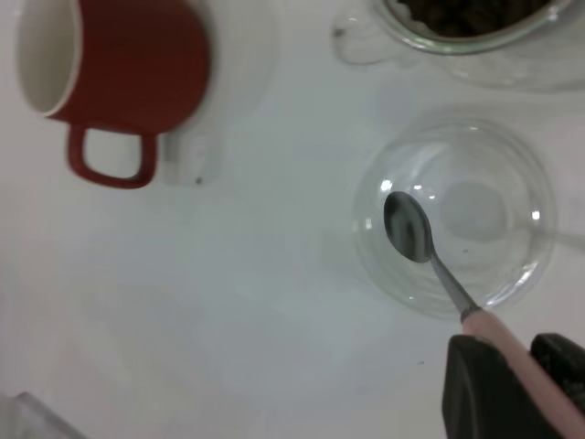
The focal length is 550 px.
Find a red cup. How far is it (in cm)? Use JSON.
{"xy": [119, 66], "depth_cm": 29.7}
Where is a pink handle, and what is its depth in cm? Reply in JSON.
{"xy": [531, 377], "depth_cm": 12.3}
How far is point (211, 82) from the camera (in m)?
0.346
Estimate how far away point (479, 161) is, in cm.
24.2
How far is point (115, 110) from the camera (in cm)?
31.2
